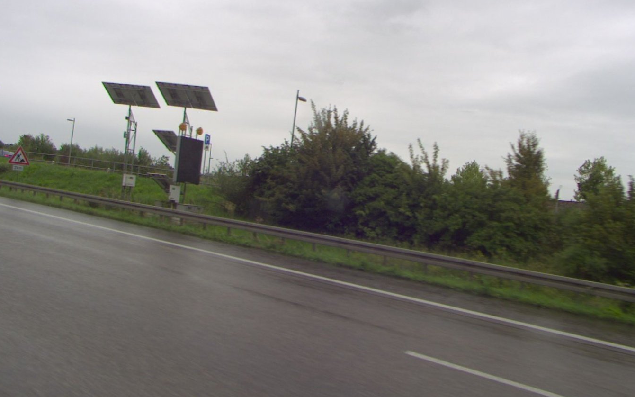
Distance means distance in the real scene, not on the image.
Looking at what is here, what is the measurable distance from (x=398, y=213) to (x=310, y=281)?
379 inches

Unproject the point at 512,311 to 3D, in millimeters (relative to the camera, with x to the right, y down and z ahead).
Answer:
(4039, 2253, 9456)

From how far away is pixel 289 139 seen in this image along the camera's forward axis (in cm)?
2324

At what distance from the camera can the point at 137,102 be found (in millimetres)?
25878

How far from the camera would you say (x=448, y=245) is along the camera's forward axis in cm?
1801

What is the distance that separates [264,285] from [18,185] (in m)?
23.7

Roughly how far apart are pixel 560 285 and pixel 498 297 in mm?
1514

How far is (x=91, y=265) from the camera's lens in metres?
8.44

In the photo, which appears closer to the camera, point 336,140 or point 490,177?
point 490,177

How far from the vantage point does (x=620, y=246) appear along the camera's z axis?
41.4ft

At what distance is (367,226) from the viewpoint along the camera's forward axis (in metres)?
20.1

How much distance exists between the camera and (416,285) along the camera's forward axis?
11751 mm

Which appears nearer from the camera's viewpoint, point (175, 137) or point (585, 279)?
point (585, 279)

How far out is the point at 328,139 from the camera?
21300 mm

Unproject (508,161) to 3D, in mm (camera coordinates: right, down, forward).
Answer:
(7791, -1451, 18757)

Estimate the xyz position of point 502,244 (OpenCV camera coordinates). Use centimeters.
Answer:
(662, 159, 1639)

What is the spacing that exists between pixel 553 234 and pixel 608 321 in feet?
24.1

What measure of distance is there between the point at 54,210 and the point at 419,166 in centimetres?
1541

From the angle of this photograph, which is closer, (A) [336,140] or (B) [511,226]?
(B) [511,226]

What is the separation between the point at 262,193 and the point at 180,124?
5353 millimetres

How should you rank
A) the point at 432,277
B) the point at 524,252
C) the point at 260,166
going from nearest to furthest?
1. the point at 432,277
2. the point at 524,252
3. the point at 260,166

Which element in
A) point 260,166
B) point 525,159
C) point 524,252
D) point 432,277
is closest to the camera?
point 432,277

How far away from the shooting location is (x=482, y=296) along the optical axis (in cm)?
1163
